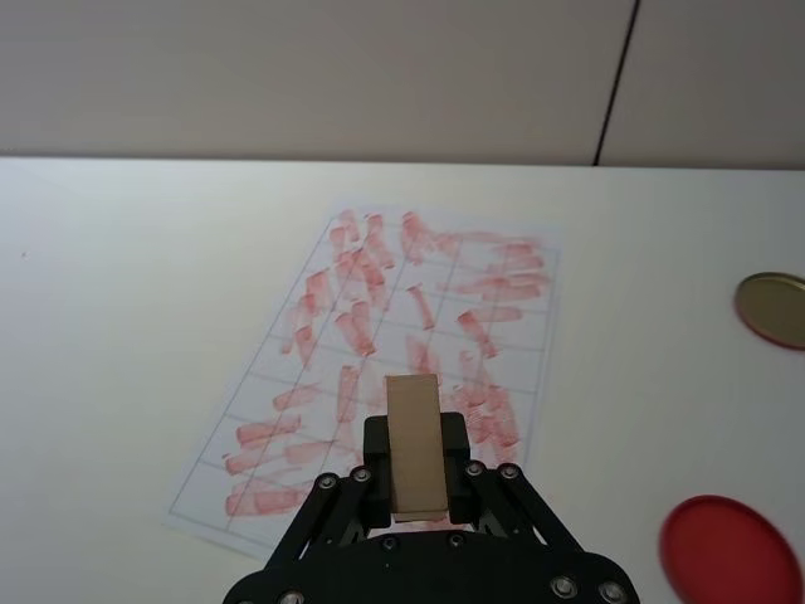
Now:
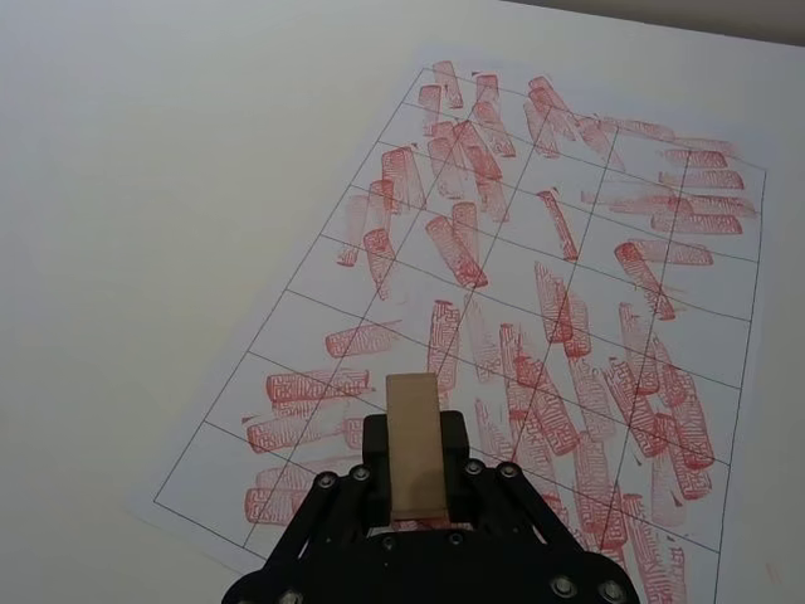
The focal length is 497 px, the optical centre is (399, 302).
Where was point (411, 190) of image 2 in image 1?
[326, 299]
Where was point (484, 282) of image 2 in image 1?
[373, 351]
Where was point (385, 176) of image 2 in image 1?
[309, 292]
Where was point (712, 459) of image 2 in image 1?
[517, 439]
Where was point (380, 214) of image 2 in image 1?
[306, 317]
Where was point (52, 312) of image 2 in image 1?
[97, 408]
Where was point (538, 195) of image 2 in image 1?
[409, 290]
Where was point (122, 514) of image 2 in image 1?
[149, 523]
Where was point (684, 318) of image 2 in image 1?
[502, 355]
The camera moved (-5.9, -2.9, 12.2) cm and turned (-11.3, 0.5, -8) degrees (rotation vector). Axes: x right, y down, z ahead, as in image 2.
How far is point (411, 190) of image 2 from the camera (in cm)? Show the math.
Match in image 1: (326, 299)
Lens distortion: small
Corrected for the turn = (326, 299) rotated by (11.3, -0.5, 8) degrees = (328, 189)
Shift in x = 328 − 411 = -83 px
Pixels from centre = 328 − 399 = -71 px
Depth = (focal length × move right − pixels from centre × move ahead) / shift = (497 × (-5.9) − (-71) × 12.2) / (-83) = (-2932.3 − (-866.2)) / (-83) = -2066.1 / (-83) = 24.9 cm
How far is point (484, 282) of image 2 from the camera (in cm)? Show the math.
Match in image 1: (373, 351)
Lens distortion: small
Corrected for the turn = (373, 351) rotated by (11.3, -0.5, 8) degrees = (369, 249)
Shift in x = 369 − 484 = -115 px
Pixels from centre = 369 − 399 = -30 px
Depth = (focal length × move right − pixels from centre × move ahead) / shift = (497 × (-5.9) − (-30) × 12.2) / (-115) = (-2932.3 − (-366)) / (-115) = -2566.3 / (-115) = 22.3 cm
